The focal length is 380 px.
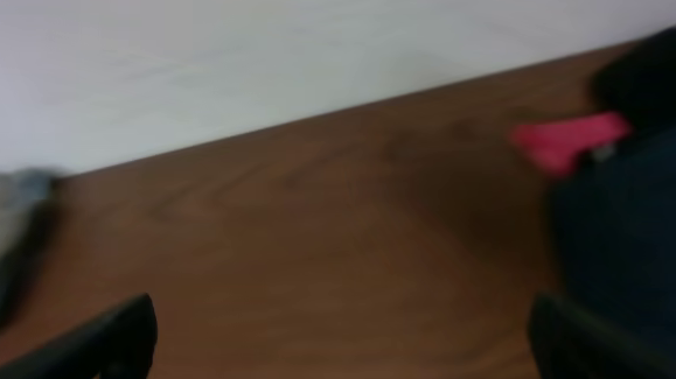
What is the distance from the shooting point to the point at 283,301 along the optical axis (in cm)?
40.2

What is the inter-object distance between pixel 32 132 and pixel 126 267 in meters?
0.222

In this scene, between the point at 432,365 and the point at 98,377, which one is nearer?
the point at 98,377

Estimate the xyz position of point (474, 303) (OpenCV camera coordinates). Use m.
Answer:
(0.128, 0.107, 0.354)

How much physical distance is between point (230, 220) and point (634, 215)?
1.370ft

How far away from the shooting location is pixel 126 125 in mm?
495

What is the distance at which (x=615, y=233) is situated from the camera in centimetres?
33.4

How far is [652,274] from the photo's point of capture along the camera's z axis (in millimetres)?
315

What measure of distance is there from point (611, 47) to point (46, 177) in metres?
0.798

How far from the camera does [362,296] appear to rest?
1.258ft

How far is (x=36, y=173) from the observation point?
1.865ft

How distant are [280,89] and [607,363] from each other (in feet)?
1.436

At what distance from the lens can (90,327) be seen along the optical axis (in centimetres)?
7.5

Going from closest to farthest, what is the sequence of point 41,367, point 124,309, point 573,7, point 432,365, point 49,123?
point 41,367
point 124,309
point 432,365
point 573,7
point 49,123

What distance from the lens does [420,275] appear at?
0.379 meters

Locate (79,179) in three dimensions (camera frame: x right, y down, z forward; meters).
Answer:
(-0.393, -0.016, 0.573)

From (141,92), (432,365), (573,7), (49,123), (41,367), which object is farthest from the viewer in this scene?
(49,123)

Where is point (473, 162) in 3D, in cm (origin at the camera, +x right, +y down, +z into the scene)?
(15.0, -3.0, 41.9)

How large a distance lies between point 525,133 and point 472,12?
143 millimetres

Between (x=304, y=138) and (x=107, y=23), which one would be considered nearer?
(x=107, y=23)

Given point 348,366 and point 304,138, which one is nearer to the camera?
point 348,366

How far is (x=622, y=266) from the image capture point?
323mm

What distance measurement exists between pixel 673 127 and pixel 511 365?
261 mm
